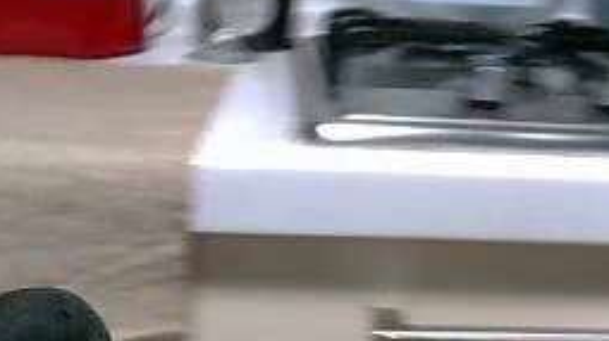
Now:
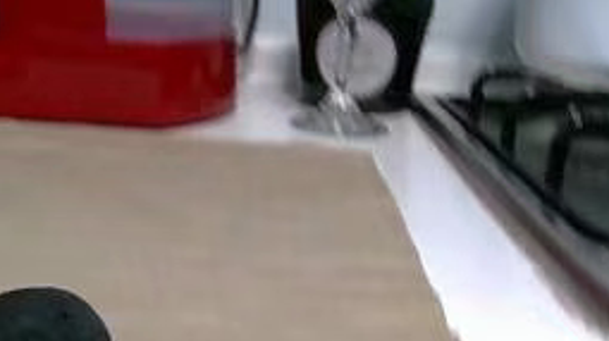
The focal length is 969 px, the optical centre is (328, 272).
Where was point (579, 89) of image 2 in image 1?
[392, 18]
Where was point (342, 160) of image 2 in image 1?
[206, 72]
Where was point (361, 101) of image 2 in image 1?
[247, 40]
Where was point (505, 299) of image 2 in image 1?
[254, 128]
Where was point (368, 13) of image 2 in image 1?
out of view
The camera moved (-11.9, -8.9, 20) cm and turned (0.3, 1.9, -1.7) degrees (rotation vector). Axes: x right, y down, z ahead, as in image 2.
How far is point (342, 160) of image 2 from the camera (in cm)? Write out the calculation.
Same point in image 1: (206, 72)
Lens distortion: small
Corrected for the turn = (206, 72) rotated by (-0.3, -1.9, 1.7) degrees = (179, 72)
Shift in x = 179 − 342 = -163 px
Pixels from centre = 179 − 328 = -149 px
Depth = (focal length × move right − pixels from centre × move ahead) ÷ shift = (969 × (-11.9) − (-149) × 20) ÷ (-163) = (-11531.1 − (-2980)) ÷ (-163) = -8551.1 ÷ (-163) = 52.5 cm
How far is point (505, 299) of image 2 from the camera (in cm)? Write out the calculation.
Same point in image 1: (254, 128)
Lens distortion: small
Corrected for the turn = (254, 128) rotated by (-0.3, -1.9, 1.7) degrees = (226, 130)
Shift in x = 226 − 505 = -279 px
Pixels from centre = 226 − 328 = -102 px
Depth = (focal length × move right − pixels from centre × move ahead) ÷ shift = (969 × (-11.9) − (-102) × 20) ÷ (-279) = (-11531.1 − (-2040)) ÷ (-279) = -9491.1 ÷ (-279) = 34.0 cm
